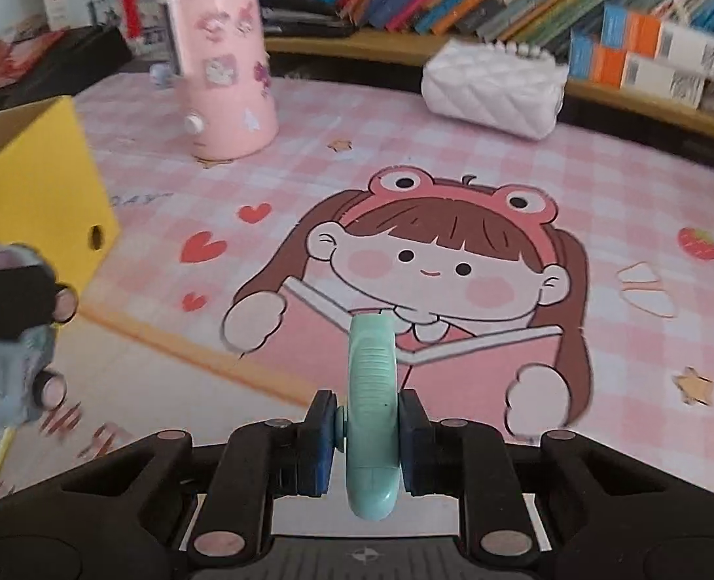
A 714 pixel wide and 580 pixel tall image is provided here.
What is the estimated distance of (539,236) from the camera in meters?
0.315

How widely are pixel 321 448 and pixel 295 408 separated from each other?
14.0 cm

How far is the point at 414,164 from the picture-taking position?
382 mm

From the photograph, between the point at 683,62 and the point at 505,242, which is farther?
the point at 683,62

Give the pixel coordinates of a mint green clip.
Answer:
[372,407]

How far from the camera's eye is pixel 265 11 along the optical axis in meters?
0.543

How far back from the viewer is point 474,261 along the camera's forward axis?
300 millimetres

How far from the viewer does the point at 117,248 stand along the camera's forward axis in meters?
0.331

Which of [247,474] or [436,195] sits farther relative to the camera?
[436,195]

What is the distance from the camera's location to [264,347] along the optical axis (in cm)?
26.1

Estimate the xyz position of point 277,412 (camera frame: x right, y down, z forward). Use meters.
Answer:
(-0.039, 0.060, 0.233)

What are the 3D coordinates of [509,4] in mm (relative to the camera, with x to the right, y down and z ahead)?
(169, -316, 457)

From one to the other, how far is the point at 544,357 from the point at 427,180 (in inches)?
6.92

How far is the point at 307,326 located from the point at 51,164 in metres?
0.190

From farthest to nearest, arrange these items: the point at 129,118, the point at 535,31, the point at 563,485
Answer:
the point at 129,118 → the point at 535,31 → the point at 563,485

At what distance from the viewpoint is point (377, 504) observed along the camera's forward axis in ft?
0.382

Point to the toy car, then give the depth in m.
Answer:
(0, 368), 0.111 m

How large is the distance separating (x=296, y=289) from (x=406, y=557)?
24.3 centimetres

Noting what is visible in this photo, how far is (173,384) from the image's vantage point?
0.246 m
